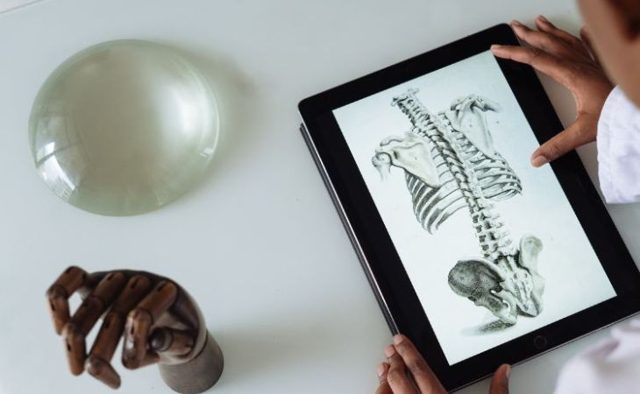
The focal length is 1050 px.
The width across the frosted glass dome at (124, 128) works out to 17.4 cm.
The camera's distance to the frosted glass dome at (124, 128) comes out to 95.1 cm.
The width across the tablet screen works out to 16.2 cm.
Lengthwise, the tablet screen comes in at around 26.1 cm.
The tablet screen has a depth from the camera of 98.1 cm.
